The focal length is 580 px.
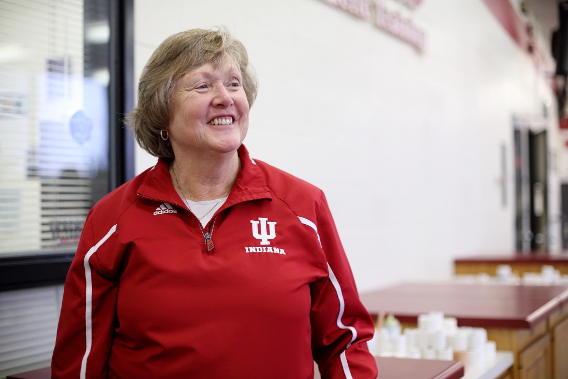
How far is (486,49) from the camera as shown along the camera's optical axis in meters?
6.22

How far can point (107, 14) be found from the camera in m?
2.06

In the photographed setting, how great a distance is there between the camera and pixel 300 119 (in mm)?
3047

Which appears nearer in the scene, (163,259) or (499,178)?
(163,259)

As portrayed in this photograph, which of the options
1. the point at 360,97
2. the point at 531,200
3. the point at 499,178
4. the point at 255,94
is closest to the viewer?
the point at 255,94

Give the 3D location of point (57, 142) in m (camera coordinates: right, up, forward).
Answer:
(-0.76, 0.16, 1.93)

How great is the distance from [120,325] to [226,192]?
409 mm

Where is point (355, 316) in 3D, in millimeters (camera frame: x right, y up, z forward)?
(179, -316, 1445)

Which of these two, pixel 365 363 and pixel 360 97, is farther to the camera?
pixel 360 97

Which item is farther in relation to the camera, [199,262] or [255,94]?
[255,94]

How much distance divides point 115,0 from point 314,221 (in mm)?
1219

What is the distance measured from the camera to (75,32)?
1.99m

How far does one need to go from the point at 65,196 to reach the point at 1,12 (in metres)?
0.61

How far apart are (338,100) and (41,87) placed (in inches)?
73.4

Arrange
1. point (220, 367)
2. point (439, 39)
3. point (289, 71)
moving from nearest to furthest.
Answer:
point (220, 367) → point (289, 71) → point (439, 39)

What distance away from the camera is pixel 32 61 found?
73.6 inches

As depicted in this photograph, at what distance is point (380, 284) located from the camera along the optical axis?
3.77 m

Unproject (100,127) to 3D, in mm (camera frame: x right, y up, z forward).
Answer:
(-652, 219, 2057)

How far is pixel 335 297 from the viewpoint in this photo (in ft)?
4.63

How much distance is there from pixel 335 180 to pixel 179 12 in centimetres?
138

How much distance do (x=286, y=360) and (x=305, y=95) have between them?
2002mm

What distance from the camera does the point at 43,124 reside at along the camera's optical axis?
6.22 feet

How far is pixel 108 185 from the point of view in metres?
2.06
